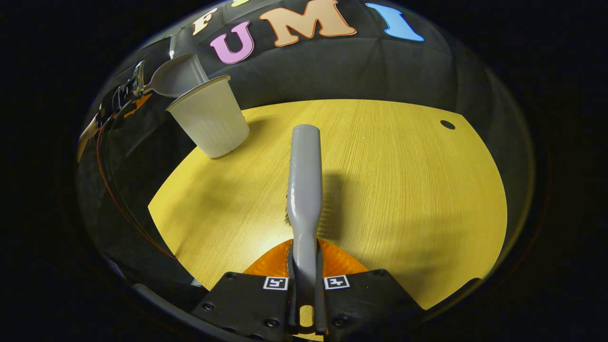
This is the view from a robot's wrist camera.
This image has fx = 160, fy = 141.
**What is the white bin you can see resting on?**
The white bin is on the yellow wood-grain table.

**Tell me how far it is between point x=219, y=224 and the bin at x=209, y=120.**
Close to 10 inches.

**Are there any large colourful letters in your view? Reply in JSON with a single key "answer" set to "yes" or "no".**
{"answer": "yes"}

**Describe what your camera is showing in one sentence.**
A gripper with orange fingers holds a grey-handled brush over a yellow wood-grain table, with a white bin at the left and colourful letters on a dark backdrop behind.

